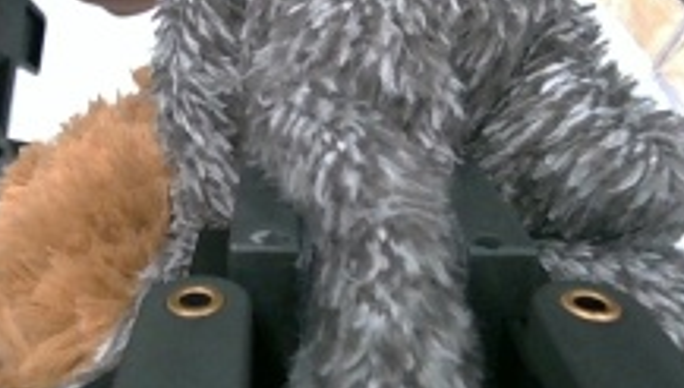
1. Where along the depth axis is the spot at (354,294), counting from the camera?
8 cm
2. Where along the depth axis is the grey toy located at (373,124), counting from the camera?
9 cm
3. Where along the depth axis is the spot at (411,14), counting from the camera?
10 cm
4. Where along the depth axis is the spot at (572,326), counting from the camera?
7 cm
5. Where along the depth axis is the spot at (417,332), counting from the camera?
7 cm
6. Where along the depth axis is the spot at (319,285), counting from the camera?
8 cm
